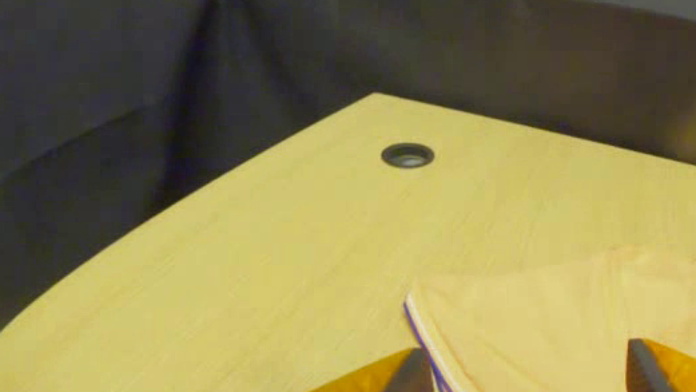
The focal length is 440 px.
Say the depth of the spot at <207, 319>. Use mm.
Roughly 258 mm from the viewpoint.
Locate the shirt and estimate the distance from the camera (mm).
<581, 335>, 214 mm
